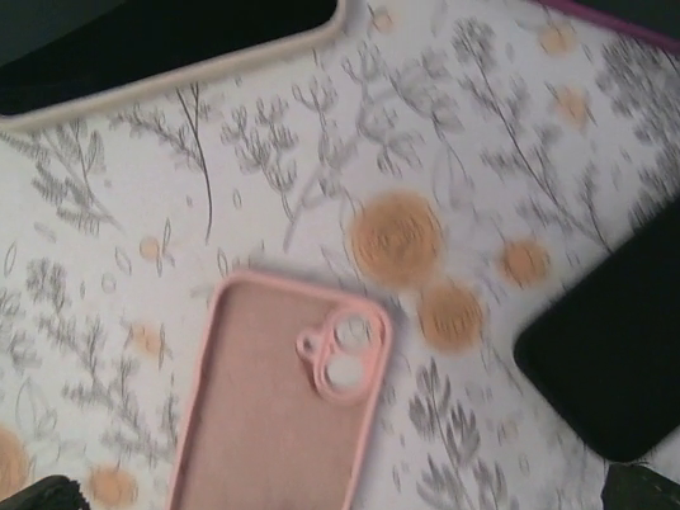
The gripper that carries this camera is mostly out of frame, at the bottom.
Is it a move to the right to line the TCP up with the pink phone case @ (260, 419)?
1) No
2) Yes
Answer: 1
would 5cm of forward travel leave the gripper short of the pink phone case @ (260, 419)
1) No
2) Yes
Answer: 2
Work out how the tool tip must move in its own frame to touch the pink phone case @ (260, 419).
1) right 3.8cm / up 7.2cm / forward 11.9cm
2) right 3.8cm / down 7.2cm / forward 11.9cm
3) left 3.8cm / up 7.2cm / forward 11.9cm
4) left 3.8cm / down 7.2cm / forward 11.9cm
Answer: 4
